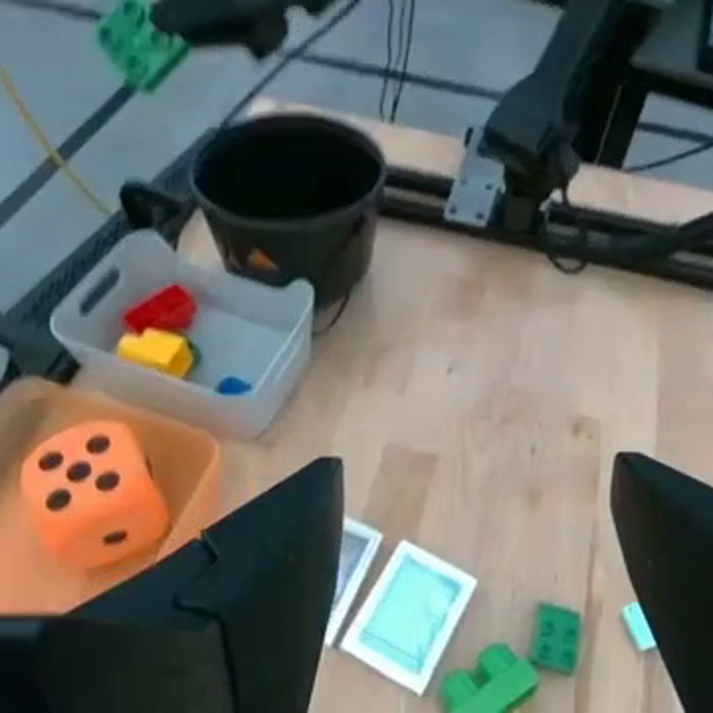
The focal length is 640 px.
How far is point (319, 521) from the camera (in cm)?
8.8
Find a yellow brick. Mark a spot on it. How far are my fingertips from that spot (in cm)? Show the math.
Where the fingertips would meet: at (474, 475), depth ≈ 11.0 cm
Yellow brick: at (157, 347), depth ≈ 54.8 cm
Forward = object depth − fingertip depth = 54.8 − 11.0 = 43.8 cm
Right of the fingertips ≈ -23.0 cm
Down from the fingertips ≈ -3.2 cm
Straight-line distance = √(forward² + right² + down²) = √(43.8² + (-23.0)² + (-3.2)²) = 49.6 cm
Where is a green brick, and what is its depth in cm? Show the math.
Location: (557, 624)
Edge pixels: (552, 668), (562, 606)
Apparent size = √((562 − 552)² + (668 − 606)²) = 63 px
Physical size ≈ 4.4 cm
Distance from the camera = focal length × physical size ÷ apparent size = 640 × 4.4 ÷ 63 = 44.7 cm
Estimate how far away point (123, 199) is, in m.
0.722
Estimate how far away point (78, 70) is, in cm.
239.3
